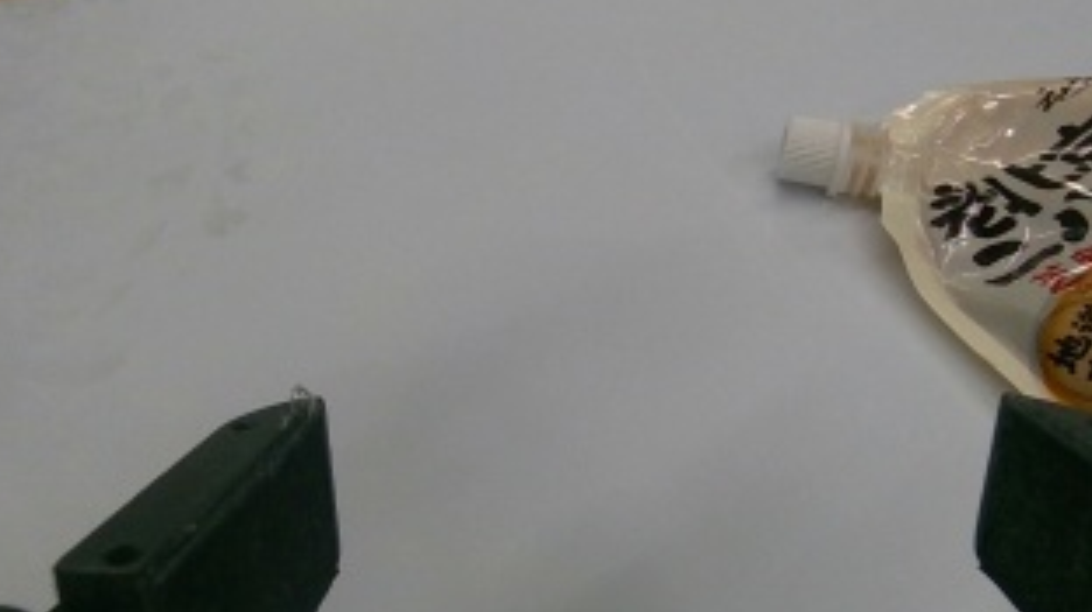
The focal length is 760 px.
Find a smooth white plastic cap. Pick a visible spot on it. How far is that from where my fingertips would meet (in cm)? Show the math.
Where the fingertips would meet: at (639, 438), depth ≈ 11.4 cm
Smooth white plastic cap: at (817, 138), depth ≈ 20.2 cm
Ahead = object depth - fingertip depth = 20.2 - 11.4 = 8.8 cm
Right of the fingertips ≈ 5.5 cm
Down from the fingertips ≈ -7.4 cm
Distance = sqrt(ahead^2 + right^2 + down^2) = sqrt(8.8^2 + 5.5^2 + (-7.4)^2) = 12.7 cm
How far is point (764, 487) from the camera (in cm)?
16.1
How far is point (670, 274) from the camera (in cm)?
19.8
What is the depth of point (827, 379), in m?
0.176
